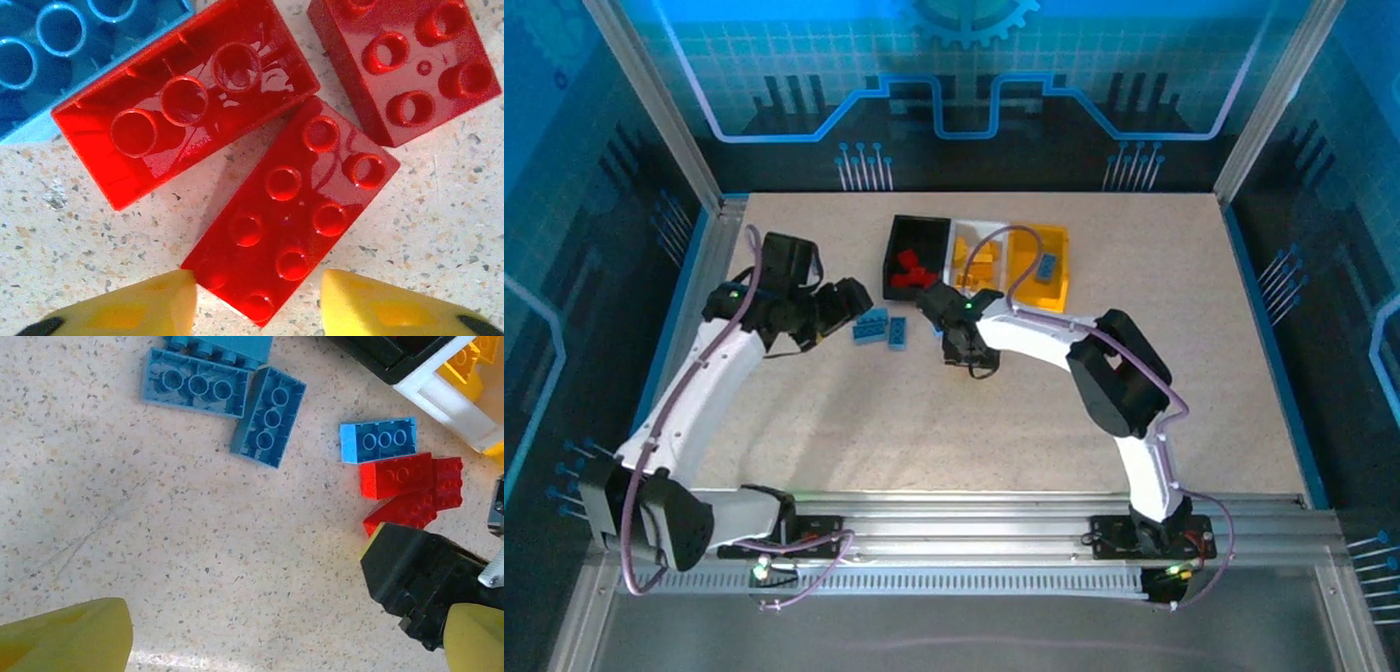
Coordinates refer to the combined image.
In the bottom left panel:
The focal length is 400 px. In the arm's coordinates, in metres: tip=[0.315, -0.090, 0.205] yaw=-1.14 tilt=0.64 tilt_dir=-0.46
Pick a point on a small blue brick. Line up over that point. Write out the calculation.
Small blue brick: at (378, 439)
Where the gripper would land: (140, 504)
Error right in the picture ~ 0.178 m
Error up in the picture ~ 0.043 m
Picture right, in the arm's axes = (cos(yaw), sin(yaw)) = (cos(-1.14), sin(-1.14)) = (0.418, -0.909)
Picture up, in the arm's axes = (-sin(yaw), cos(yaw)) = (0.909, 0.418)
Move = error right * picture right + error up * picture up = 0.178 * (0.418, -0.909) + 0.043 * (0.909, 0.418) = (0.113, -0.144) m
Goal = tip + move = (0.315, -0.090) + (0.113, -0.144) = (0.428, -0.234) m
Distance to move = sqrt(0.113**2 + (-0.144)**2) = 0.183 m
Already lined up (within 0.02 m)? 0.183 >= 0.02, so no
